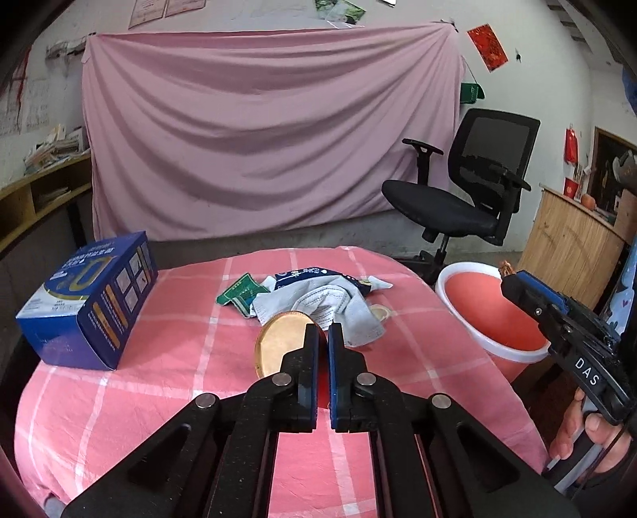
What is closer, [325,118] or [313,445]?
[313,445]

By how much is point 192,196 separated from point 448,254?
5.268 ft

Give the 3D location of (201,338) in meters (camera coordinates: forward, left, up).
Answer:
(0.225, 0.122, -0.072)

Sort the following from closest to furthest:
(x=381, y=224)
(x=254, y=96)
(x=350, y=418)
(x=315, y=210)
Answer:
(x=350, y=418) → (x=254, y=96) → (x=315, y=210) → (x=381, y=224)

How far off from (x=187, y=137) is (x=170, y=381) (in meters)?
0.99

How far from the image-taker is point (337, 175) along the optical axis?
1063 mm

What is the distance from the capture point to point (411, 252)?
1.50m

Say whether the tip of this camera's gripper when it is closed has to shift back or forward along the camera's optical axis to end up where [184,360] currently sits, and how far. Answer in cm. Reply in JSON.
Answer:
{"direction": "forward", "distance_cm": 6.6}

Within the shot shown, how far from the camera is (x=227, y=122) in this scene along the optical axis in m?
0.82

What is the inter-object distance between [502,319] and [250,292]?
54.9cm

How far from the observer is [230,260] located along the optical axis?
38.0 cm

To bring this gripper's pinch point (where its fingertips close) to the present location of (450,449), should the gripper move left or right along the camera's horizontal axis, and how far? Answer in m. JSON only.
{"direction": "right", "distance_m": 0.033}

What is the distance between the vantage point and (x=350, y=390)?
7.3 cm

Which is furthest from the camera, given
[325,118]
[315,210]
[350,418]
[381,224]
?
[381,224]

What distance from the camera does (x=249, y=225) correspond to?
1.08 meters

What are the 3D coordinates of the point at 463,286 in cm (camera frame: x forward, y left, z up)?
(47.1, -31.6, -3.7)

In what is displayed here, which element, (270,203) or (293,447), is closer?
(293,447)

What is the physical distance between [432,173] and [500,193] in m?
0.40

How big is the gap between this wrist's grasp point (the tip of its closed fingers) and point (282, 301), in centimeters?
11.4

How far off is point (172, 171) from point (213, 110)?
31.0cm

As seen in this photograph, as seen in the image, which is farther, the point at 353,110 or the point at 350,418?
the point at 353,110

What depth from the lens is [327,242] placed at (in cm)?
131.8

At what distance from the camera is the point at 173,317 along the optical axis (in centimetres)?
24.5

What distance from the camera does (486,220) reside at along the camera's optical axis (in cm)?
71.1

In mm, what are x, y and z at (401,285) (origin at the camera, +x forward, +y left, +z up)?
(362, -127, -26)

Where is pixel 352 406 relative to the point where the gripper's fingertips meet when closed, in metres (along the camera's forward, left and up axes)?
(-0.064, -0.010, -0.008)

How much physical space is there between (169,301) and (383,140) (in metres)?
1.10
